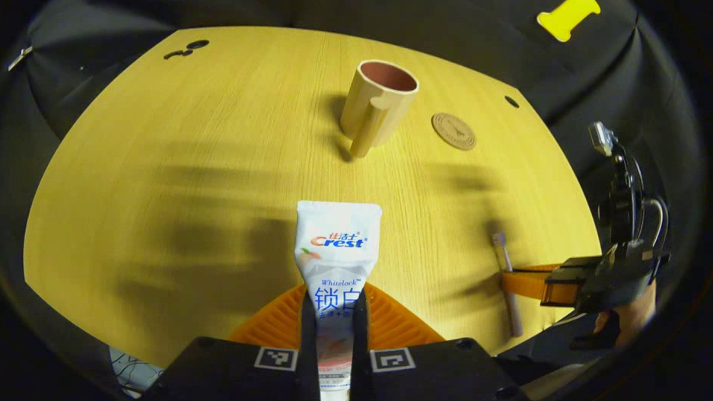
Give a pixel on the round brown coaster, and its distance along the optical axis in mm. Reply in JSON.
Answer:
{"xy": [453, 131], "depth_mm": 392}

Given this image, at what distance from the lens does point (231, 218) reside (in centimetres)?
22.7

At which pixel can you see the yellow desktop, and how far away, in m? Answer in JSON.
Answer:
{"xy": [194, 205], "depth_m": 0.219}

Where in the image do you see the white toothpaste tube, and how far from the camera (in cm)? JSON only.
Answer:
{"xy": [337, 251], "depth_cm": 13.1}

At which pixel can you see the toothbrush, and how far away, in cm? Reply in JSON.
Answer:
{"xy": [504, 266], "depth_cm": 28.3}

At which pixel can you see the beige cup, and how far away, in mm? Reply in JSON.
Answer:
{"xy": [378, 103], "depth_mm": 226}

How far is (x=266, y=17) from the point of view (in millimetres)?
390

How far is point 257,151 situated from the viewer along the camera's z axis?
27.1 cm

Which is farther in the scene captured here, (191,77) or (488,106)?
(488,106)

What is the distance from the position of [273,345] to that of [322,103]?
34.7 cm

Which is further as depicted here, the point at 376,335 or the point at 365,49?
the point at 365,49

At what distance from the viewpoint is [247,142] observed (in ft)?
0.89

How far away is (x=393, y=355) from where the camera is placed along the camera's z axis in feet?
0.23

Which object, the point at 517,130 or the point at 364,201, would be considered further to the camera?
the point at 517,130

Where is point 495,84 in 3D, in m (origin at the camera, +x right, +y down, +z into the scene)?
(0.440, -0.387, 0.581)

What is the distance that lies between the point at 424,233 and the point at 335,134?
0.611 feet

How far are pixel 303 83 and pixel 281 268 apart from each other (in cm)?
32.0

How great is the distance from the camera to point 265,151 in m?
0.27

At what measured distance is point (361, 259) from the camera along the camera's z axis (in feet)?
0.43

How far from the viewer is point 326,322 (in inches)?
4.55

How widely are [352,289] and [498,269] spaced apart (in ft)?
0.84

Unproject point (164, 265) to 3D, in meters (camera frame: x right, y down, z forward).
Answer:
(-0.189, 0.080, 0.181)
